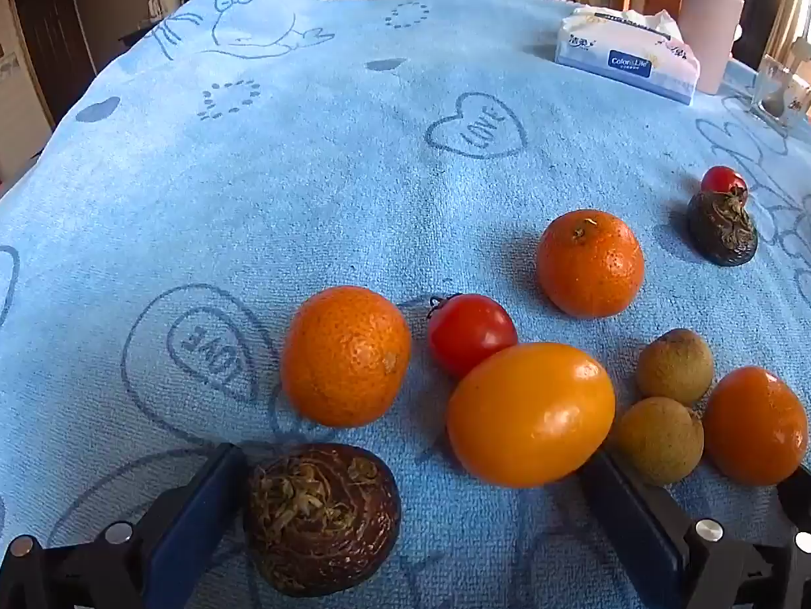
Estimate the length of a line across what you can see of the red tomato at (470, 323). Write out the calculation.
Real size ~ 2.4 cm
Edge pixels: (430, 350), (500, 304)
Size in the image = sqrt((500 - 430)**2 + (350 - 304)**2) = 84 px
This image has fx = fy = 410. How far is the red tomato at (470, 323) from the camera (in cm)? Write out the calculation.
Distance = focal length * real size / size in the image = 410 * 2.4 / 84 = 11.7 cm
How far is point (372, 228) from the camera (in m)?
0.17
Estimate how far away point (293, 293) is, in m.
0.15
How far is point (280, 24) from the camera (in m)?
0.32
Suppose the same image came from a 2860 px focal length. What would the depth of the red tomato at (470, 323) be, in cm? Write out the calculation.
Distance = focal length * real size / size in the image = 2860 * 2.4 / 84 = 81.7 cm
